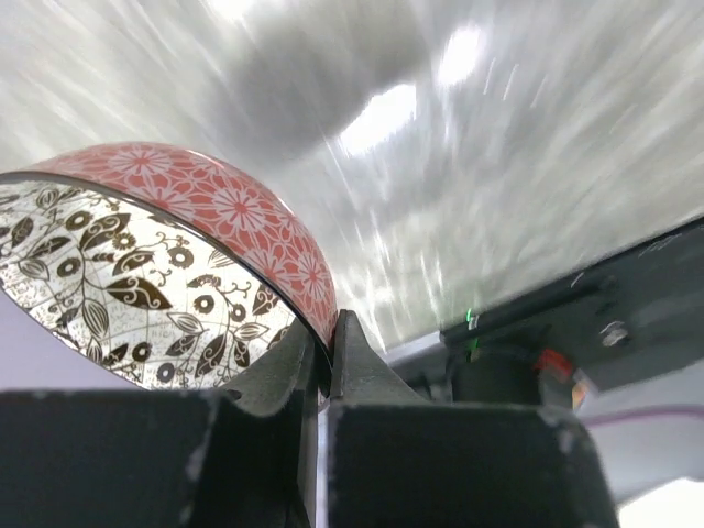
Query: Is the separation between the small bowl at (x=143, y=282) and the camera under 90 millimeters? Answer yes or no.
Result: no
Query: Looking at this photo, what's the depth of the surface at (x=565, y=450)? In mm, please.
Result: 31 millimeters
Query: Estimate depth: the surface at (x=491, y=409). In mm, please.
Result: 33 millimeters
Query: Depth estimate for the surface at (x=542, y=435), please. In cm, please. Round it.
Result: 3 centimeters
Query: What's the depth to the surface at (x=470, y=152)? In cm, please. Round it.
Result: 23 centimeters
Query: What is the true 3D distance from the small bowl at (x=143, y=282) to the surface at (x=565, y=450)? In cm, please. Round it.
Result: 18 centimeters
